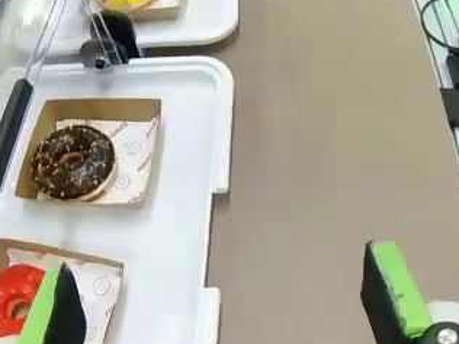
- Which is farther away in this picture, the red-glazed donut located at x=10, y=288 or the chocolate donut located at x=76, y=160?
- the chocolate donut
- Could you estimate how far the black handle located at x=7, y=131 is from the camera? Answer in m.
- around 0.361m
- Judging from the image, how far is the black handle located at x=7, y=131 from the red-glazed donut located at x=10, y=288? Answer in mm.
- around 186mm
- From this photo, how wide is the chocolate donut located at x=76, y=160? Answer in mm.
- around 90mm
